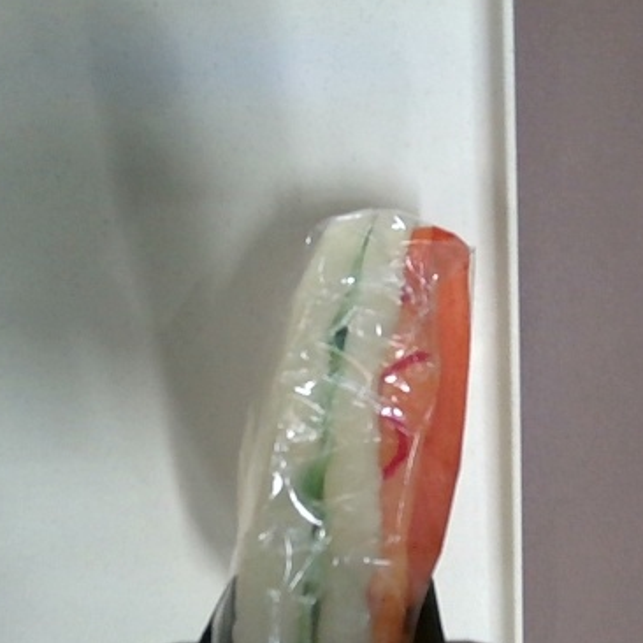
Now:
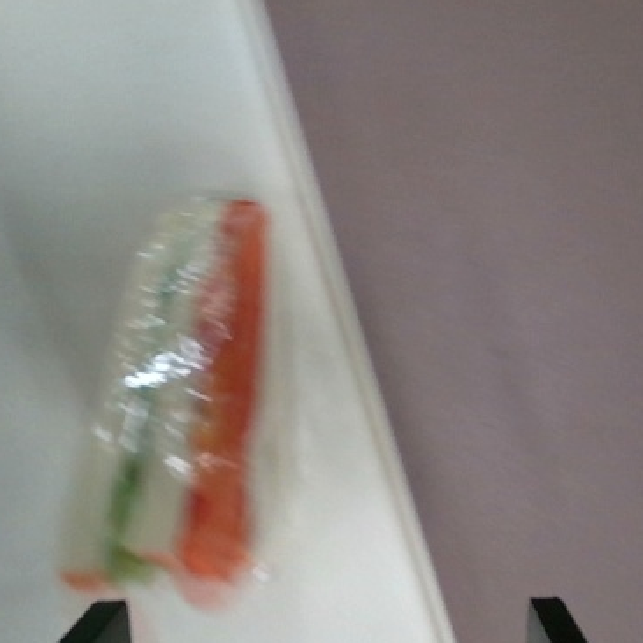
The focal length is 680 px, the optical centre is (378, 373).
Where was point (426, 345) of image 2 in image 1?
[576, 372]
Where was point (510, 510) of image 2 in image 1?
[609, 557]
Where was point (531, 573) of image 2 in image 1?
[610, 621]
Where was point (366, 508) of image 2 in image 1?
[466, 533]
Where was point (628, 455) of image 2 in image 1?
out of view
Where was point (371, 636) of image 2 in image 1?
out of view
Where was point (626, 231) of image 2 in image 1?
out of view
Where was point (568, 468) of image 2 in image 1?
out of view
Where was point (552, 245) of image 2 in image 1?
out of view
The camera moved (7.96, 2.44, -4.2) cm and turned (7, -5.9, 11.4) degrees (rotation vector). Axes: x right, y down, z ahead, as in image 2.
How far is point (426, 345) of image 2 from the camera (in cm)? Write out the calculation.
In image 1: (576, 372)
Lens distortion: small
Without the rotation = (576, 372) rotated by (-7, 5.9, -11.4) degrees = (659, 408)
Shift in x = 659 - 426 = 233 px
Pixels from centre = 659 - 378 = 281 px
Depth = (focal length * move right - pixels from centre * move ahead) / shift = (680 * 7.96 - 281 * (-4.2)) / 233 = (5412.8 - (-1180.2)) / 233 = 6593 / 233 = 28.3 cm
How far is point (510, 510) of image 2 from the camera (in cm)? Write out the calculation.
In image 1: (609, 557)
Lens distortion: small
Without the rotation = (609, 557) rotated by (-7, 5.9, -11.4) degrees = (745, 598)
Shift in x = 745 - 510 = 235 px
Pixels from centre = 745 - 378 = 367 px
Depth = (focal length * move right - pixels from centre * move ahead) / shift = (680 * 7.96 - 367 * (-4.2)) / 235 = (5412.8 - (-1541.4)) / 235 = 6954.2 / 235 = 29.6 cm
